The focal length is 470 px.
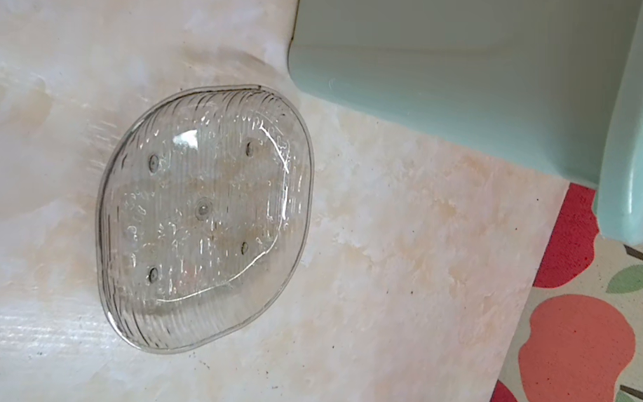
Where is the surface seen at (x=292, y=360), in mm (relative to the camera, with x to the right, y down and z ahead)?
(-27, 118, 386)

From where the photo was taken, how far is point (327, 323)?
1.332ft

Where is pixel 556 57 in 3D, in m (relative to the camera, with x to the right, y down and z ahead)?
(0.082, -0.049, 0.179)

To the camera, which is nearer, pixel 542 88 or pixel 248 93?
pixel 542 88

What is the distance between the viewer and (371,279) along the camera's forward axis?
43.6 centimetres

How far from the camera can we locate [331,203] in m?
0.37

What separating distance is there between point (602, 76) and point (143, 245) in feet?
0.72

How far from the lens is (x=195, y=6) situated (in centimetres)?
23.6

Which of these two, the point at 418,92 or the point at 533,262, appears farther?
the point at 533,262

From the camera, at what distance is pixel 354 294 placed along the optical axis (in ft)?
1.39

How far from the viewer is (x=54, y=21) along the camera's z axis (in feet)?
0.62

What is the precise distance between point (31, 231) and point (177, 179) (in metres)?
0.08

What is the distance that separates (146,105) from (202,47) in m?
0.04

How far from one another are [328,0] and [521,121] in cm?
13.0

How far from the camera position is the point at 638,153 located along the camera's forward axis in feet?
0.52

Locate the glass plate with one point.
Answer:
(205, 219)

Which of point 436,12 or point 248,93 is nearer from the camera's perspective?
point 436,12

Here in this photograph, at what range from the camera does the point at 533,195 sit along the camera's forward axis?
665 millimetres
